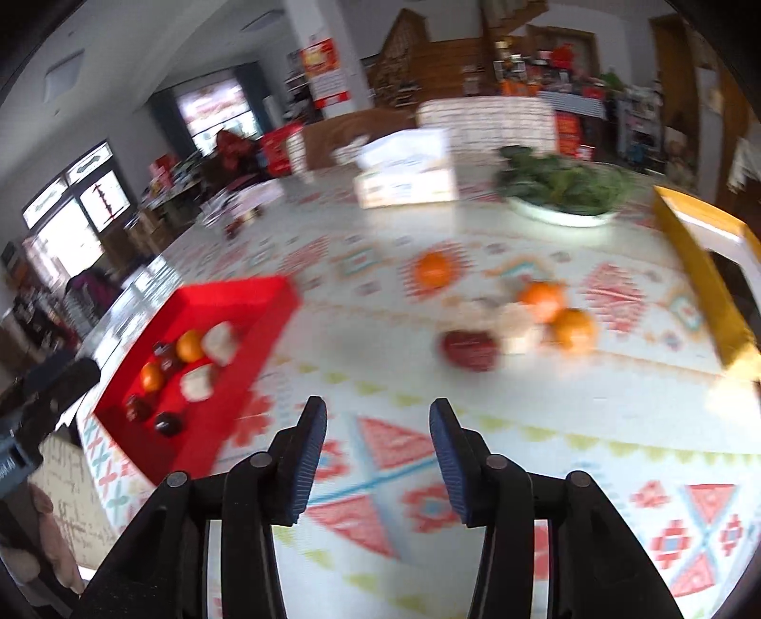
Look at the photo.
Hey, quick one: is the dark wrinkled date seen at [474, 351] or the tissue box seen at [397, 185] the smaller object in real life? dark wrinkled date
On screen, is the dark wrinkled date positioned down or up compared with the tissue box seen at [397, 185]? down
What is the depth of the dark wrinkled date relative to the tissue box seen at [397, 185], as seen from the camera: closer or farther? closer
